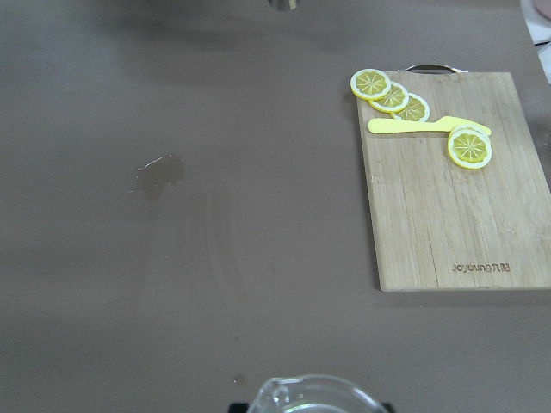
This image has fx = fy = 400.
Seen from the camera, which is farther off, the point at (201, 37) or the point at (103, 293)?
point at (201, 37)
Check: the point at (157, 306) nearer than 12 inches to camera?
No.
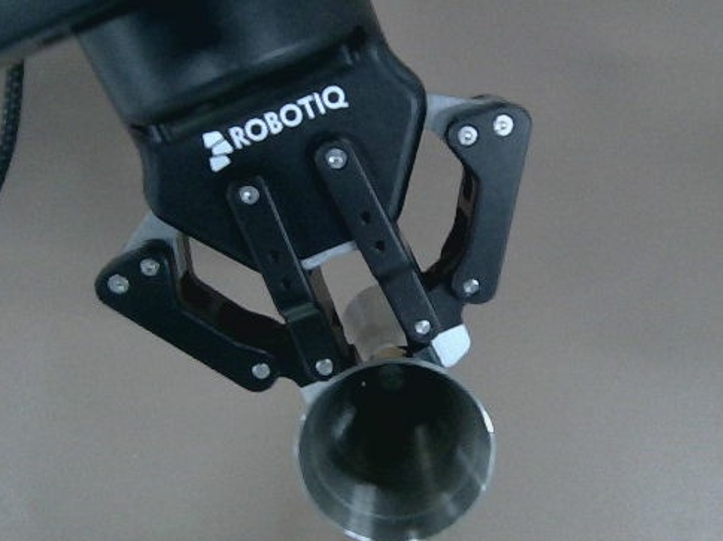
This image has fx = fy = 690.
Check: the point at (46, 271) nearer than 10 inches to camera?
No.
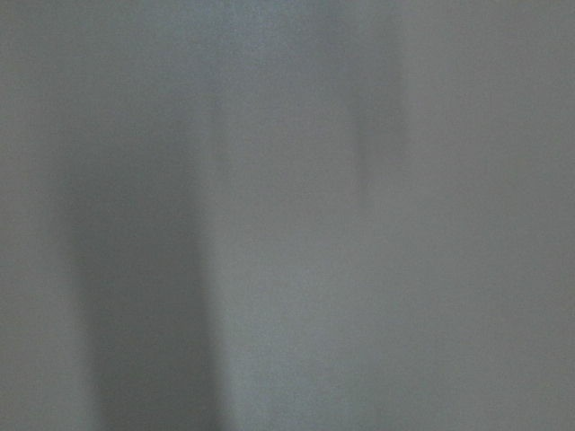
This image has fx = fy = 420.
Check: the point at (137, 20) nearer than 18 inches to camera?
Yes.
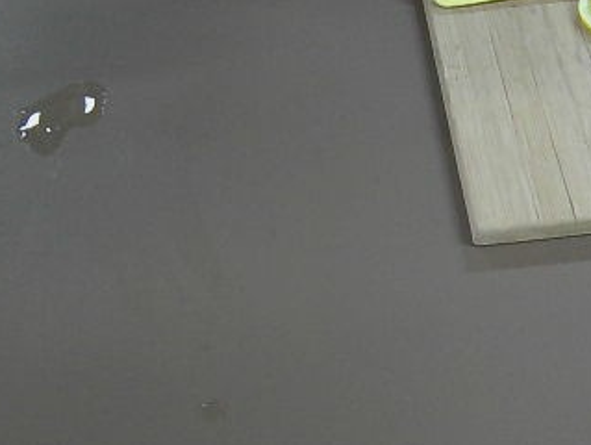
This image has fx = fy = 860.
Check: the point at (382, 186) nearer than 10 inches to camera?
No.
